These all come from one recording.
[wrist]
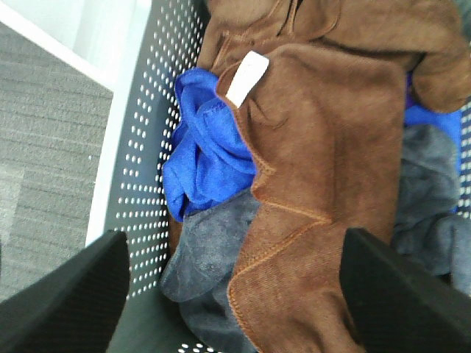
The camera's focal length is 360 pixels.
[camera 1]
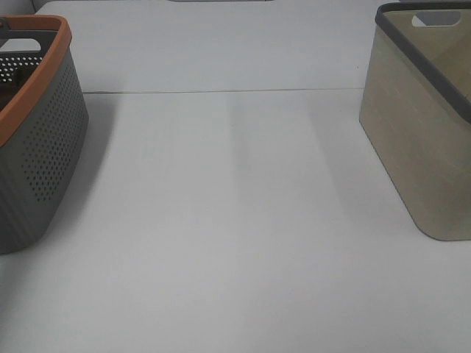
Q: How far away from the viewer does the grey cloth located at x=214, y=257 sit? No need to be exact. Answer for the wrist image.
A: 0.28 m
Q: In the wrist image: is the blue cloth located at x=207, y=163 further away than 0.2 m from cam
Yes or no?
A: Yes
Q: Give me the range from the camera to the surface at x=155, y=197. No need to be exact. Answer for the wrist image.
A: 0.32 m
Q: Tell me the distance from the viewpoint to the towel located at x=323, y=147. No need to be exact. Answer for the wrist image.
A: 0.25 m
